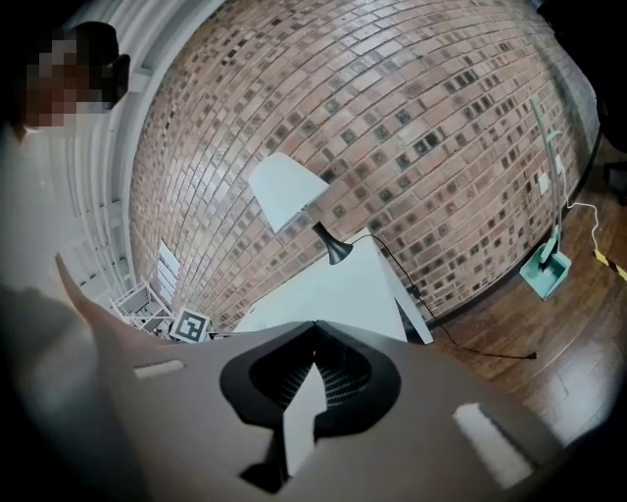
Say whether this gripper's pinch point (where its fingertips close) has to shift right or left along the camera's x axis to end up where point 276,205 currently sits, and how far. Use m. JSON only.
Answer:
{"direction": "left", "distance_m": 0.095}

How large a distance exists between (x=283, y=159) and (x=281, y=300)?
1.601 feet

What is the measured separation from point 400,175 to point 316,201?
0.31 metres

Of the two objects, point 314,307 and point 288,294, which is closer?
point 314,307

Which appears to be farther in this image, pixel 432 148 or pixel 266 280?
pixel 266 280

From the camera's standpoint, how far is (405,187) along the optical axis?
1.484 ft

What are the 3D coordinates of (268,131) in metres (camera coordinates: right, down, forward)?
(-0.176, -0.445, 0.466)

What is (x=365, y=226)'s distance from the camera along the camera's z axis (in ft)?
1.78

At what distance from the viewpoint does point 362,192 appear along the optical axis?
19.51 inches

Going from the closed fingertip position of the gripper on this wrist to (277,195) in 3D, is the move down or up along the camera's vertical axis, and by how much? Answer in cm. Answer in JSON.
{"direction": "up", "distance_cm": 19.1}

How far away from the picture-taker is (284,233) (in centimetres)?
63.3

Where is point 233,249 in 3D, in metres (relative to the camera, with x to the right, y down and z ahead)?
(-0.439, 0.005, 0.739)

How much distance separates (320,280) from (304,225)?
25.5 cm

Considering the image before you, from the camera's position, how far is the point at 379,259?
32.9 cm

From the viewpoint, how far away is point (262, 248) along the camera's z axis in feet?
2.27

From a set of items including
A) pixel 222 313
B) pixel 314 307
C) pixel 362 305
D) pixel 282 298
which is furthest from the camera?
pixel 222 313

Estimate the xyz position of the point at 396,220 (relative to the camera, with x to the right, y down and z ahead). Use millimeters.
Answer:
(300, -106, 505)

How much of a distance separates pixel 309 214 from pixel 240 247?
41.5 cm

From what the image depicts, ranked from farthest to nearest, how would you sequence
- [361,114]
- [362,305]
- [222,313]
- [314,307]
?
[222,313], [361,114], [314,307], [362,305]

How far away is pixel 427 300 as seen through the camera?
610 mm

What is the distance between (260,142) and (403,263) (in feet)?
2.48

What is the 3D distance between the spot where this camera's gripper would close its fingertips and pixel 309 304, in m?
0.28

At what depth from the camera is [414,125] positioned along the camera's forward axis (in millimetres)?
354

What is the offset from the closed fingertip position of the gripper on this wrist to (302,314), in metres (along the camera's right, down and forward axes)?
(-0.026, 0.113, 0.249)

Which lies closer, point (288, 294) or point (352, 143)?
point (352, 143)

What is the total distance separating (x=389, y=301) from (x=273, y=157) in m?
0.42

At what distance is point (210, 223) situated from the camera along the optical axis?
27.76 inches
